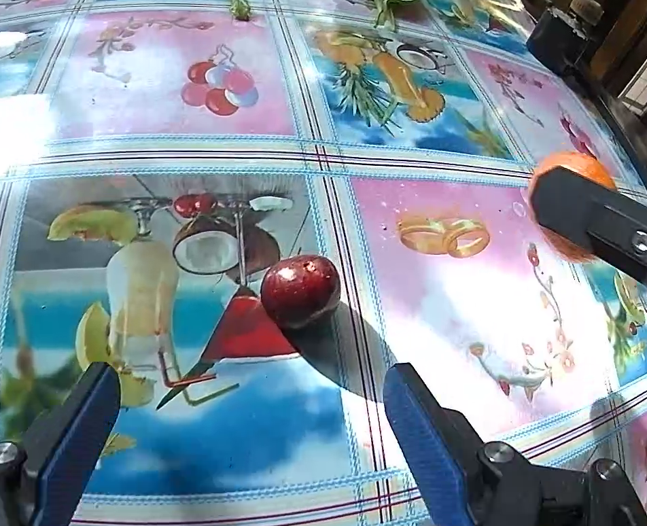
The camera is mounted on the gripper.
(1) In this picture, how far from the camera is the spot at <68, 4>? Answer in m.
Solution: Roughly 0.215 m
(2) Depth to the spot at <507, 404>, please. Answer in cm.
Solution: Roughly 16.3 cm
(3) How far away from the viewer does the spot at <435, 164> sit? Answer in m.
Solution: Roughly 0.217 m
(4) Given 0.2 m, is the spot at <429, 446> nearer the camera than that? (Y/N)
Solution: Y
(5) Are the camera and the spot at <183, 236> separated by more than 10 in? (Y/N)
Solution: N
